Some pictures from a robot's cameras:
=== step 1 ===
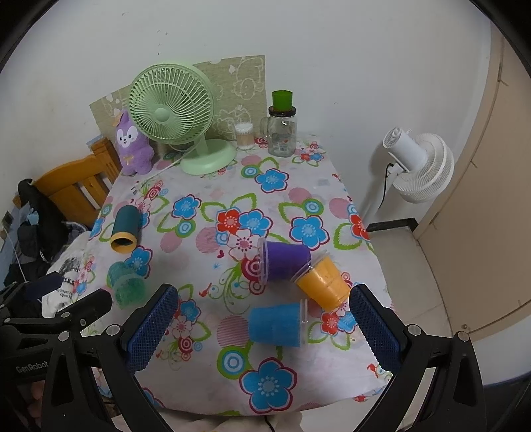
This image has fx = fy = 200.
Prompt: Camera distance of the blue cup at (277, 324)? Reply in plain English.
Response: 0.247 m, roughly.

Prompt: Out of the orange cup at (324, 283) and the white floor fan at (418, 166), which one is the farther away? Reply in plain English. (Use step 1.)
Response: That's the white floor fan.

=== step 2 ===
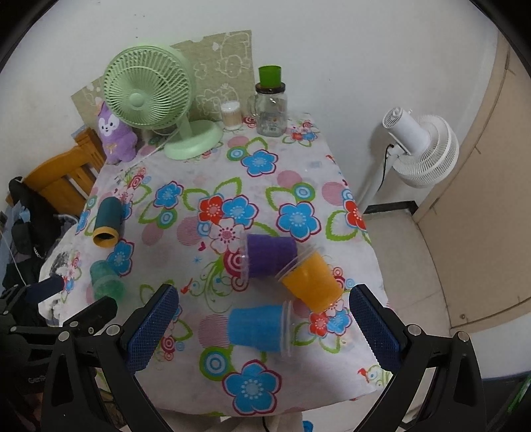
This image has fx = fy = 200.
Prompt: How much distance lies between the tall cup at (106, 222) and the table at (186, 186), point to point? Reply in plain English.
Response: Close to 0.198 m.

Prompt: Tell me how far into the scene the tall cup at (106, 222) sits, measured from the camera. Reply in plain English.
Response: About 0.338 m from the camera.

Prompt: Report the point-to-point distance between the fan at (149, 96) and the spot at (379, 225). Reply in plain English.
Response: ~1.344 m

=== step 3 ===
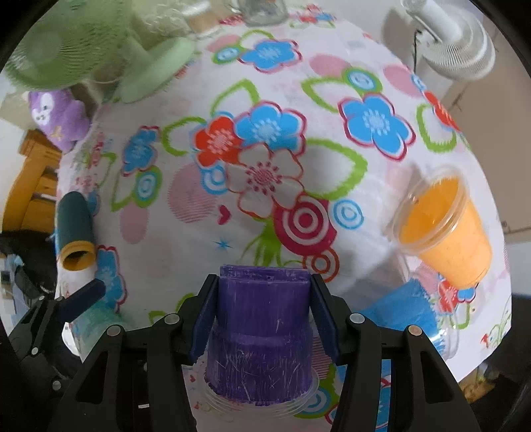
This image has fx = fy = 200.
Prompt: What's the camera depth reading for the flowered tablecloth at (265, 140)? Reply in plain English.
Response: Maybe 0.186 m.

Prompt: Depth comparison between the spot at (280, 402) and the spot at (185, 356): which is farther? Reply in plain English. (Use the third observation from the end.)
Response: My answer is the spot at (185, 356).

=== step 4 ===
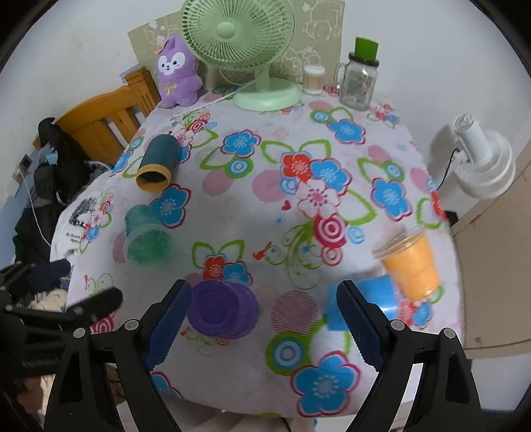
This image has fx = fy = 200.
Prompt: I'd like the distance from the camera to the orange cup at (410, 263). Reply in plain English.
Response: It's roughly 0.188 m from the lens.

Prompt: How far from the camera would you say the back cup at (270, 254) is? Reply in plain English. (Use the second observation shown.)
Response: 0.273 m.

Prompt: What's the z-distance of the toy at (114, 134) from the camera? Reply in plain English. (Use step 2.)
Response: Somewhere near 0.435 m.

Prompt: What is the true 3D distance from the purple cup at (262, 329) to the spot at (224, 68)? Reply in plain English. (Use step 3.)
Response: Just about 0.300 m.

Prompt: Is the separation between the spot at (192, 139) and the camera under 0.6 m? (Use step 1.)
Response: Yes.

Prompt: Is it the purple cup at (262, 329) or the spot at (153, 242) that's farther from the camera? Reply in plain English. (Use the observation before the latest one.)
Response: The more distant is the spot at (153, 242).

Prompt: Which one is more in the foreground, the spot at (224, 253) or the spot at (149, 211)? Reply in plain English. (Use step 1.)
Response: The spot at (224, 253), by the look of it.

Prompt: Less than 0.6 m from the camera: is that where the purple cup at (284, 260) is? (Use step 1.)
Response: Yes.

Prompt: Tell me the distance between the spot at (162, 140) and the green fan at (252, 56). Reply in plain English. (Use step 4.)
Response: approx 0.227 m

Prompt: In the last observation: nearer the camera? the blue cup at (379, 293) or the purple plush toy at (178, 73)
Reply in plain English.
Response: The nearer one is the blue cup.

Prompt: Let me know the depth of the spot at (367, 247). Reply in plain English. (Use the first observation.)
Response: Its depth is about 0.376 m.

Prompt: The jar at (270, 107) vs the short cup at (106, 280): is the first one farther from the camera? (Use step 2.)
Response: Yes.

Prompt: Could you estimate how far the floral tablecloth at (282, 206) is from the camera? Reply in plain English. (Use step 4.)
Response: 0.297 m.

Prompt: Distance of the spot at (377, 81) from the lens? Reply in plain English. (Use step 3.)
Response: I'd estimate 0.170 m.

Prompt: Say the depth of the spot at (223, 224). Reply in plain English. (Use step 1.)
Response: Approximately 0.432 m.

